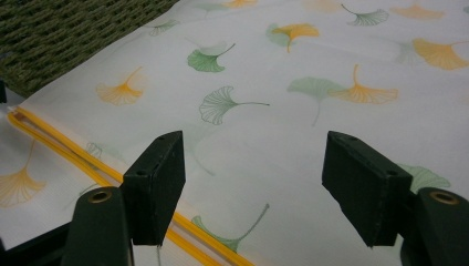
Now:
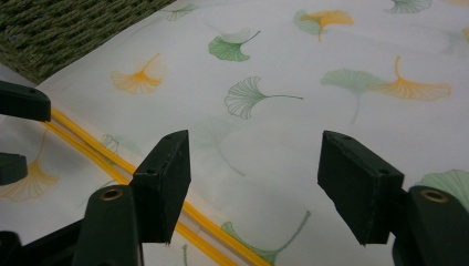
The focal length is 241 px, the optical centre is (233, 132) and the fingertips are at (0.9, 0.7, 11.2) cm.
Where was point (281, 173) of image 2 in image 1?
[247, 172]
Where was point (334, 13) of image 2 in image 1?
[302, 26]
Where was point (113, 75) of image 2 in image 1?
[97, 88]
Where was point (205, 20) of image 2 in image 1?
[184, 35]
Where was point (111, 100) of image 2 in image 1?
[95, 111]
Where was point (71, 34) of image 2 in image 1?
[58, 51]
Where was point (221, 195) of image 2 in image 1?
[192, 193]
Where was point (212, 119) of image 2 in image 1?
[188, 125]
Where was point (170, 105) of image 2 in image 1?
[150, 114]
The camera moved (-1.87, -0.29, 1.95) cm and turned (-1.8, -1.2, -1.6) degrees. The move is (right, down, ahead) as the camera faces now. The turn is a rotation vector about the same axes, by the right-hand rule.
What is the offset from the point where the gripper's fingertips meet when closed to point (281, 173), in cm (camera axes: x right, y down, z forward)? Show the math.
Match in image 1: (247, 172)
Lens distortion: small
Without the rotation = (247, 172) rotated by (1.8, 1.2, 1.6) degrees = (251, 165)
Disparity in x = 251 - 281 = -30 px
Pixels from centre = 251 - 233 = 18 px
Depth = (focal length * move right - pixels from centre * move ahead) / disparity = (241 * (-1.87) - 18 * 1.95) / (-30) = (-450.67 - 35.1) / (-30) = -485.77 / (-30) = 16.2 cm
Right of the camera = (x - centre x) * depth / focal length = (281 - 233) * 16.2 / 241 = 3.2 cm
Down from the camera = (y - centre y) * depth / focal length = (173 - 132) * 16.2 / 241 = 2.8 cm
Offset = (right, down, depth) - fingertips = (3.2, 2.8, 16.2) - (0.9, 0.7, 11.2) = (2.3, 2.1, 5.0) cm
Would the fingertips close on that exact spot? no
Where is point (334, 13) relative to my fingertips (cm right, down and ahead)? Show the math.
Match in image 1: (302, 26)
Lens distortion: small
Without the rotation = (302, 26) rotated by (1.8, 1.2, 1.6) degrees = (312, 18)
Disparity in x = 312 - 334 = -22 px
Pixels from centre = 312 - 233 = 79 px
Depth = (focal length * move right - pixels from centre * move ahead) / disparity = (241 * (-1.87) - 79 * 1.95) / (-22) = (-450.67 - 154.05) / (-22) = -604.72 / (-22) = 27.5 cm
Right of the camera = (x - centre x) * depth / focal length = (334 - 233) * 27.5 / 241 = 11.5 cm
Down from the camera = (y - centre y) * depth / focal length = (13 - 132) * 27.5 / 241 = -13.6 cm
Offset = (right, down, depth) - fingertips = (11.5, -13.6, 27.5) - (0.9, 0.7, 11.2) = (10.6, -14.3, 16.3) cm
Would the fingertips close on that exact spot? no
